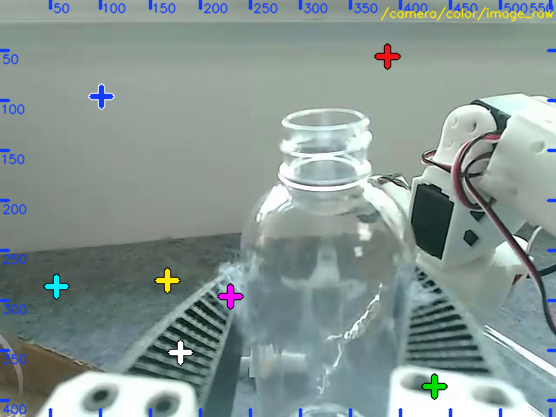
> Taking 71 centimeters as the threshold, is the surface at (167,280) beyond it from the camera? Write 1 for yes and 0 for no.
0
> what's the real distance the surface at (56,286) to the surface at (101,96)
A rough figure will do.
19 centimeters.
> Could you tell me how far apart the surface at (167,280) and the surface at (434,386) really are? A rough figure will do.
35 centimeters.
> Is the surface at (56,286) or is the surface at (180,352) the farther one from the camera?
The surface at (56,286).
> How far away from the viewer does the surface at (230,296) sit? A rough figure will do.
11 centimeters.
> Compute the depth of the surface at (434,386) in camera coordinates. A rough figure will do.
7 centimeters.
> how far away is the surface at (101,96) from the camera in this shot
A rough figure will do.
39 centimeters.
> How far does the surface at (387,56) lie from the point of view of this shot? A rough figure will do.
43 centimeters.
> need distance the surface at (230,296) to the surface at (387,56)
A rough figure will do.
40 centimeters.
